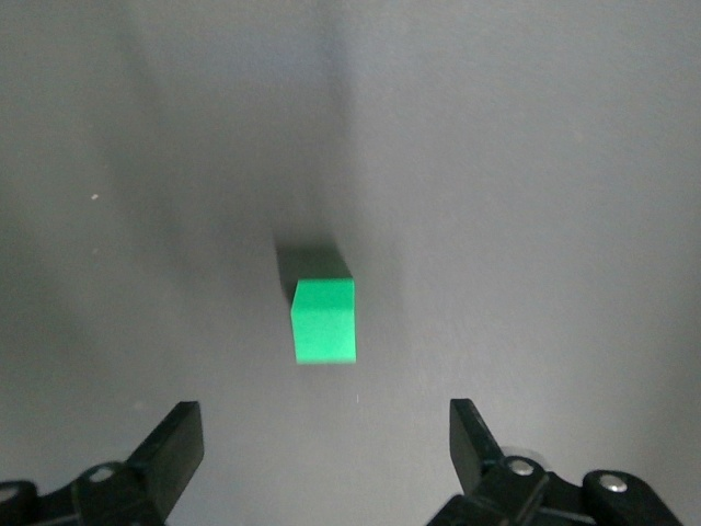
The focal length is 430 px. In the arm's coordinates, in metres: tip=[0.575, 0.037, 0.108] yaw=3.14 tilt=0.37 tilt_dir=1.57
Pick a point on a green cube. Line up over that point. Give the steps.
Green cube: at (322, 312)
Spot straight below the gripper: (334, 315)
Offset right in the picture ≈ -0.007 m
Offset up in the picture ≈ 0.002 m
Picture right, in the arm's axes = (cos(yaw), sin(yaw)) = (cos(3.14), sin(3.14)) = (-1.000, 0.002)
Picture up, in the arm's axes = (-sin(yaw), cos(yaw)) = (-0.002, -1.000)
Move = offset right × picture right + offset up × picture up = -0.007 × (-1.000, 0.002) + 0.002 × (-0.002, -1.000) = (0.007, -0.002) m
New position = tip + move = (0.575, 0.037) + (0.007, -0.002) = (0.582, 0.035) m
Length of the move = √(0.007² + (-0.002)²) = 0.007 m
Lined up before the move (within 0.02 m)? 0.007 < 0.02, so yes
